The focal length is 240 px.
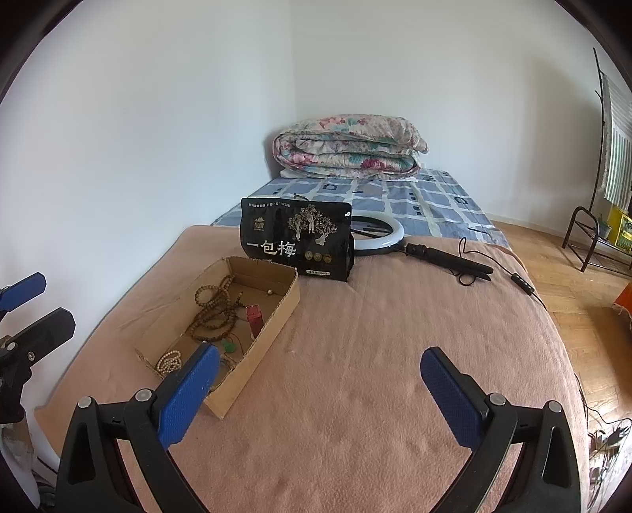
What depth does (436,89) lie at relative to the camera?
3.500 ft

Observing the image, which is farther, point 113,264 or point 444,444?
point 113,264

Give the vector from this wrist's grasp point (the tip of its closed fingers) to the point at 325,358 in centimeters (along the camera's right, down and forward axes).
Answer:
(1.0, 8.5, 20.5)

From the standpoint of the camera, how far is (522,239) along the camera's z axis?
1234mm

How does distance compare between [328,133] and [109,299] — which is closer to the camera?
[109,299]

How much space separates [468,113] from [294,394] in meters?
1.76

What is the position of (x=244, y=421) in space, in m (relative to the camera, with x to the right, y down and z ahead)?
(-0.093, 0.186, 0.257)

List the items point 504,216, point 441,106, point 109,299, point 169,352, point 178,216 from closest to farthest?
point 169,352
point 109,299
point 178,216
point 441,106
point 504,216

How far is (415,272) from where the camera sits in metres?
0.48

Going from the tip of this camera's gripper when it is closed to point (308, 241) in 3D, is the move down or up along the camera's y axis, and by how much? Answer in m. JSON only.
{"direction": "up", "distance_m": 0.099}

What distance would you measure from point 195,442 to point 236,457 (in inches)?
2.39

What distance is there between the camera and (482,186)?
4.433 ft

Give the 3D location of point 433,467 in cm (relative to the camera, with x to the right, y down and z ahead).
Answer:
(13.3, 22.3, 18.9)

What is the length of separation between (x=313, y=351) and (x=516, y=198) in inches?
74.83

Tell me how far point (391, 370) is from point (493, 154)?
5.589 feet

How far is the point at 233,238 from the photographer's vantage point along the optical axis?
645 mm

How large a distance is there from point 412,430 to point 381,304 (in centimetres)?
22.9

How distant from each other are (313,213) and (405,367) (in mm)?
306

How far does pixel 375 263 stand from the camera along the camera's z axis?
20.43 inches

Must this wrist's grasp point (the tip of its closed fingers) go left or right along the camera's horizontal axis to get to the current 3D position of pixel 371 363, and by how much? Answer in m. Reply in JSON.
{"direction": "right", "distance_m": 0.074}

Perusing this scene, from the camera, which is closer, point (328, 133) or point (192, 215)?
point (192, 215)

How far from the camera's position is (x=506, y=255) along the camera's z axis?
51.6 centimetres

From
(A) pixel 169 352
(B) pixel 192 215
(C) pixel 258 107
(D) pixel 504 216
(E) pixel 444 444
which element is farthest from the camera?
(D) pixel 504 216

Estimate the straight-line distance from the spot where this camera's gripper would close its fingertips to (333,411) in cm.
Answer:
19.4

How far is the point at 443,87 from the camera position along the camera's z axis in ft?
3.42

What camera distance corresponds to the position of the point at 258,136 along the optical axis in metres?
1.01

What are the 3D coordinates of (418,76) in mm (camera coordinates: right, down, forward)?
(631, -1241, 1048)
